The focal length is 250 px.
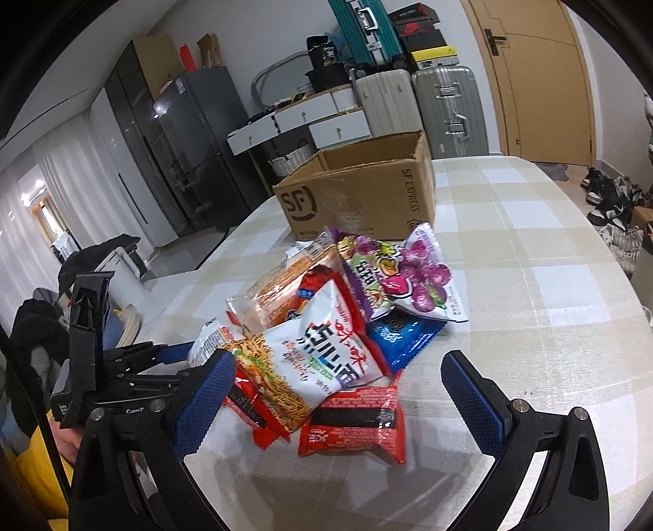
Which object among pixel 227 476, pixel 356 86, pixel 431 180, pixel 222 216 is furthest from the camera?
pixel 222 216

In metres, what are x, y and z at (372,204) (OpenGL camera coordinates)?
(0.044, 0.099, -0.304)

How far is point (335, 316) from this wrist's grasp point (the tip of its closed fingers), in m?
0.047

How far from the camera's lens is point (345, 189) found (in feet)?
0.998

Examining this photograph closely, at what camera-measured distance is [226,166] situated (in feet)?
6.193

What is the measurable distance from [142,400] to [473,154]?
5.785 ft

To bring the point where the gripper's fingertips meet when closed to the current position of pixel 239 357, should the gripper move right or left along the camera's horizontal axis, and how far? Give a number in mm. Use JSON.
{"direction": "left", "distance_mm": 72}

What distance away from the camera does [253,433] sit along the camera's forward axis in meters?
0.183

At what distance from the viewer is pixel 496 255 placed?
0.823ft

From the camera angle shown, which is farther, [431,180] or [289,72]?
[289,72]

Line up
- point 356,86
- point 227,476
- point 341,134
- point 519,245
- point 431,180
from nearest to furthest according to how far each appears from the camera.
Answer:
point 227,476, point 519,245, point 431,180, point 356,86, point 341,134

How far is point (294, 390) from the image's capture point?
6.34 inches

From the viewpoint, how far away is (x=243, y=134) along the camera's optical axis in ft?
5.261

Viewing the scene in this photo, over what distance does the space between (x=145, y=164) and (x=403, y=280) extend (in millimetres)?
3411

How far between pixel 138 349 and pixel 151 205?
355.2 centimetres

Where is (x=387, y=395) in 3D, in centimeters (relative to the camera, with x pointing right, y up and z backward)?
(3.6, -8.1, -16.5)

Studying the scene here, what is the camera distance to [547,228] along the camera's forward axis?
249 mm

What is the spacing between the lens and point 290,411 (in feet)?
0.551

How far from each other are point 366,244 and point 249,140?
6.265 feet

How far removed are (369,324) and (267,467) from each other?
0.152 m

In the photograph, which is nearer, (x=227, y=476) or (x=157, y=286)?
(x=227, y=476)

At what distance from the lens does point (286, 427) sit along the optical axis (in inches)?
7.12

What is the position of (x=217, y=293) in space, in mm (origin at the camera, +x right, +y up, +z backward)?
(-207, -19, -398)

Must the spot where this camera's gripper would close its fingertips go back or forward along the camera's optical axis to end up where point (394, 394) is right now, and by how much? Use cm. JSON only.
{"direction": "forward", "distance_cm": 3.6}

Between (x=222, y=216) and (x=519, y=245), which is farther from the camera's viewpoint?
(x=222, y=216)

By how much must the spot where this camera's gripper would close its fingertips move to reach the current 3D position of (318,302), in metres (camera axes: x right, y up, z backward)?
(-0.015, 0.022, -0.050)

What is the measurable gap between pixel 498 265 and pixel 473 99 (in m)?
1.469
